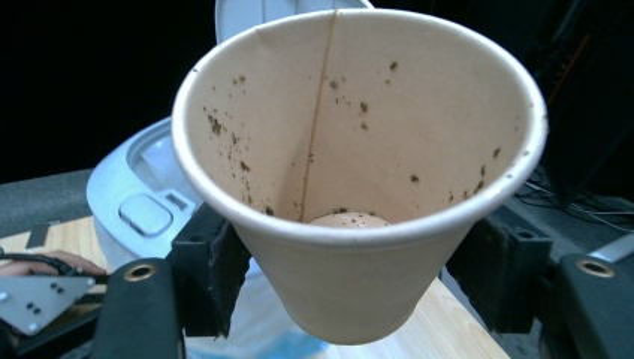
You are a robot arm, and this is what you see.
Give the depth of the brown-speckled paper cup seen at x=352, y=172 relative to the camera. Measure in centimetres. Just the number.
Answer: 12.6
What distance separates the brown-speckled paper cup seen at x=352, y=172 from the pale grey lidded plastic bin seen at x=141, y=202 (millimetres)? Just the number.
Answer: 156
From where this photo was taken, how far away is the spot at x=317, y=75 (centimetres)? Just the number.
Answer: 9.6
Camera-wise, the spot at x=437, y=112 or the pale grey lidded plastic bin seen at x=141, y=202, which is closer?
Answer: spot at x=437, y=112
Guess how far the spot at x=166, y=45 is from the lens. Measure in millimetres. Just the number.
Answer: 1343
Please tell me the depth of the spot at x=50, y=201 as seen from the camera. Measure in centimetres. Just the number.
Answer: 144.7
